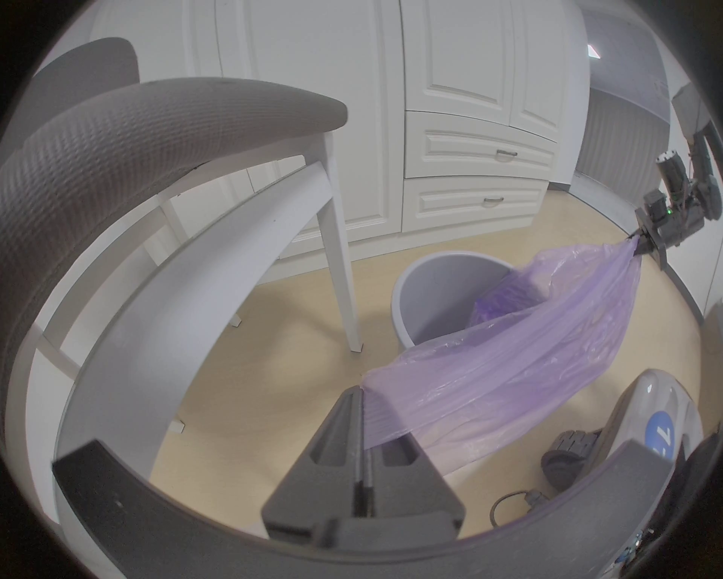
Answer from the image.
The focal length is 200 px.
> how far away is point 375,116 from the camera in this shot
It's 14.5 in away.
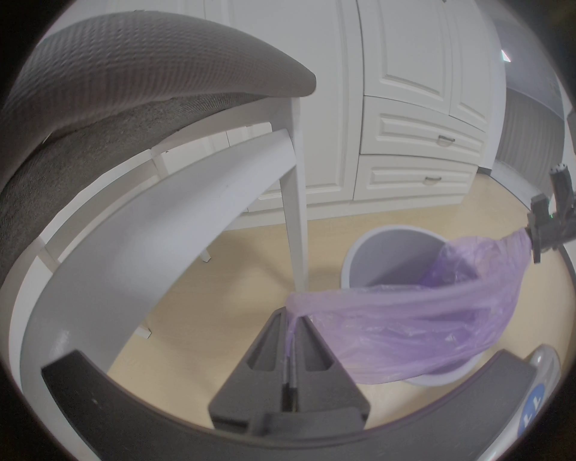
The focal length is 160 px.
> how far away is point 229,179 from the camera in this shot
It's 3.3 in away.
